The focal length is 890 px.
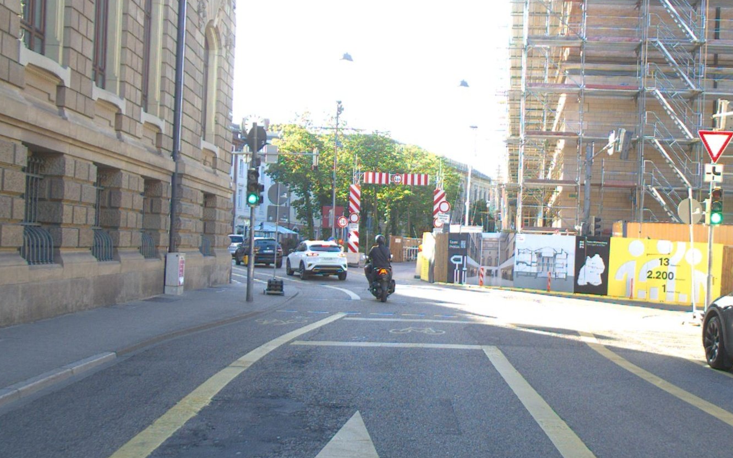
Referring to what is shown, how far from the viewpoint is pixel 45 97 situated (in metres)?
15.3

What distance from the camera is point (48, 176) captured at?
15.7m

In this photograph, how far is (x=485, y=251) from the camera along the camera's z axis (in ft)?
112

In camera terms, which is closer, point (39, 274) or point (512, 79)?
point (39, 274)

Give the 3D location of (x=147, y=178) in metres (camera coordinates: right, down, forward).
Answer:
(-5.06, -1.10, 20.98)

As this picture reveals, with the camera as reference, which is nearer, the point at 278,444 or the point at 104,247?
the point at 278,444

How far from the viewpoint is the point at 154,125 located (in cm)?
2120

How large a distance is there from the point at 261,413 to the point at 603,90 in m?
32.9

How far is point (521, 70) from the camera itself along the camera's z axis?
1770 inches

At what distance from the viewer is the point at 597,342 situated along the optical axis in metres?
15.2

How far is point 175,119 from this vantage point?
23.5 meters

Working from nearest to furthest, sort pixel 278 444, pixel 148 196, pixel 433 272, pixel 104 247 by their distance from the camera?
1. pixel 278 444
2. pixel 104 247
3. pixel 148 196
4. pixel 433 272

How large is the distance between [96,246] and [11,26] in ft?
17.7

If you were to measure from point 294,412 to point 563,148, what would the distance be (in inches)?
1342

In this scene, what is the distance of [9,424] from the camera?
7.73 m

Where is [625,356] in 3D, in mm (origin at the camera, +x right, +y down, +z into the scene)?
(3947, 1839, 13261)

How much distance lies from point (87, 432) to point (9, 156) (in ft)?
24.0

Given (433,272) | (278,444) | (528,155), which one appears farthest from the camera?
(528,155)

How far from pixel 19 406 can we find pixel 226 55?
21.6 m

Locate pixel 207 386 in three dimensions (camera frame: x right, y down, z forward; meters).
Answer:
(-1.67, 1.59, 9.52)

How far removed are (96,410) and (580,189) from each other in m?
33.6

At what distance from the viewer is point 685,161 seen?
39628mm
